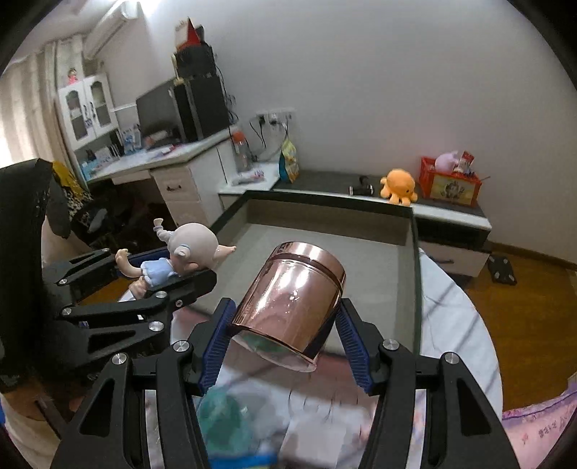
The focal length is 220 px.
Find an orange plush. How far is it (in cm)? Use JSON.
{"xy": [399, 183], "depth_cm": 88.3}
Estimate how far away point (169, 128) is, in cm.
121.7
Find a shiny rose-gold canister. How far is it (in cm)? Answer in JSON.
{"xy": [289, 303], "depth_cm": 9.3}
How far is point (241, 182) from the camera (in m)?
1.20
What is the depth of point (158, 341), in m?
0.08
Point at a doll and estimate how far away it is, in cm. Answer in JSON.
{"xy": [195, 248], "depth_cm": 15.3}
